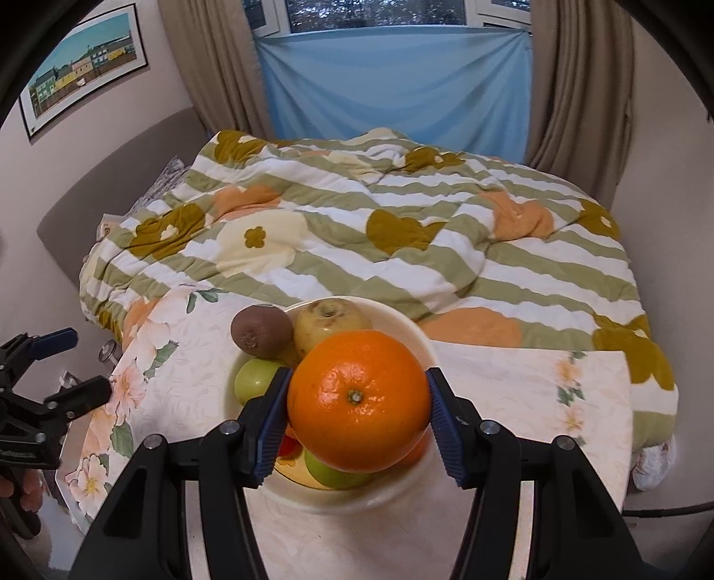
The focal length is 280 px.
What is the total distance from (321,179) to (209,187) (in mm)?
474

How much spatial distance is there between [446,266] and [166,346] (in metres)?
0.485

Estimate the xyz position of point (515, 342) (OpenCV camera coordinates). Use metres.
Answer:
(0.257, 0.062, 0.394)

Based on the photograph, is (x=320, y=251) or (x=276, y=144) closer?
(x=320, y=251)

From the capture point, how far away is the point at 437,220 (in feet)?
2.153

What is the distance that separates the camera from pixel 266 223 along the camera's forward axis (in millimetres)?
684

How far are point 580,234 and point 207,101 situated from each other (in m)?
1.791

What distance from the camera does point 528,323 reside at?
1.375 ft

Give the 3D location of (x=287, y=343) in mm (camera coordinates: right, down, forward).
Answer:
(-59, 33, 224)

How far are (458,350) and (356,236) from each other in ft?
1.418

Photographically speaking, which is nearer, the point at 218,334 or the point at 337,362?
the point at 337,362

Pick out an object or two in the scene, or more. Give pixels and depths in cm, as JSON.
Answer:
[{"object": "striped floral quilt", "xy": [357, 232], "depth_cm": 63.7}]

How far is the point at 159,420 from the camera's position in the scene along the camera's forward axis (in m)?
0.241

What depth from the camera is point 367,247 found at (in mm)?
635

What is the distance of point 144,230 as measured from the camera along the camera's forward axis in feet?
2.450

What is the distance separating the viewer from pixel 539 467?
0.186 feet

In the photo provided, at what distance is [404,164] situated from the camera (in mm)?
872

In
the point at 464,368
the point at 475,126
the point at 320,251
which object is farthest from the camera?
the point at 475,126
